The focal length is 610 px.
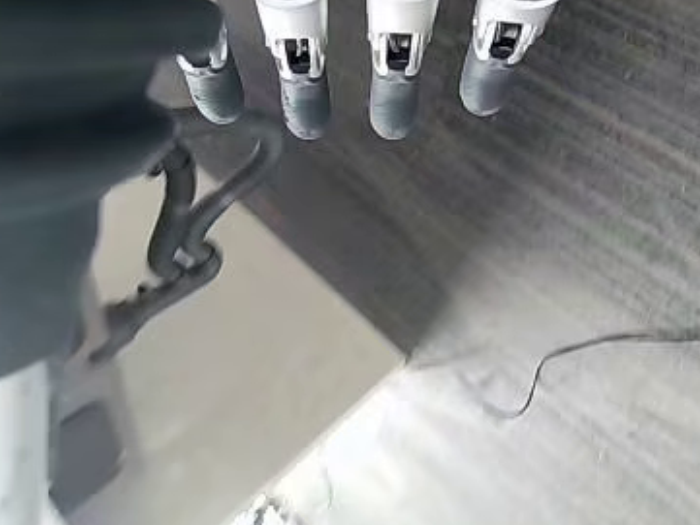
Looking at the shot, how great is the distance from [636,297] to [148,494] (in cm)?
83.2

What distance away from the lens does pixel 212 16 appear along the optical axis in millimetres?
67

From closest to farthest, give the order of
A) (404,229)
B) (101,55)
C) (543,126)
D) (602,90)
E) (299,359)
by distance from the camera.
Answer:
(101,55) < (602,90) < (543,126) < (404,229) < (299,359)

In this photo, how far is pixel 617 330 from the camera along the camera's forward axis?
34.77 inches

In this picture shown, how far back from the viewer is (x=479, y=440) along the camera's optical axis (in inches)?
50.53

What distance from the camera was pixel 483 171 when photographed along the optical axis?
0.915m

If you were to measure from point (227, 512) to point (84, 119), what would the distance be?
1118 millimetres

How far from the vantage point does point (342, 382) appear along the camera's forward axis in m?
1.256

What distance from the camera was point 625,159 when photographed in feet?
2.421

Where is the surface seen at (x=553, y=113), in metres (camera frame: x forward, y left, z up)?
(0.776, -0.262, 0.193)

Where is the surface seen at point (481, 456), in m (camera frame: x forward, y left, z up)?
(1.314, -0.274, -0.401)

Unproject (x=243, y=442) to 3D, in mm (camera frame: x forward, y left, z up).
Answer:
(1145, 195, -327)

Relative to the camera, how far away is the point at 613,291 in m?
0.851

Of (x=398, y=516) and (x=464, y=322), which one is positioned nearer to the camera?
(x=464, y=322)

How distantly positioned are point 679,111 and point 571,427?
0.594 m

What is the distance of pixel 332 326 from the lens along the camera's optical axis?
4.347ft

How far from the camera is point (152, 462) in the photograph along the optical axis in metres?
1.090

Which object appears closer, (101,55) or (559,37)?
(101,55)

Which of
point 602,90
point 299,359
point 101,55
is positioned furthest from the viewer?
point 299,359

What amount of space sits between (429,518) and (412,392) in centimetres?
44.7

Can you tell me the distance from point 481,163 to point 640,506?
0.616m

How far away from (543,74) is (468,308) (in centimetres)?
47.2

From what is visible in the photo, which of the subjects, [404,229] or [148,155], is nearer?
[148,155]
